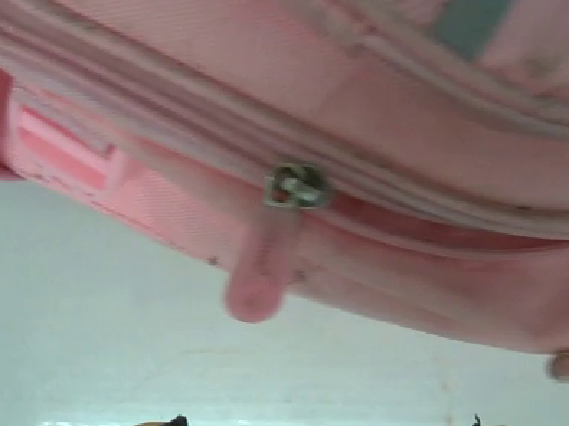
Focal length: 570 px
### Would you mind estimating how wide the metal zip slider at [296, 184] is?
The metal zip slider at [296, 184] has a width of 0.5 in.

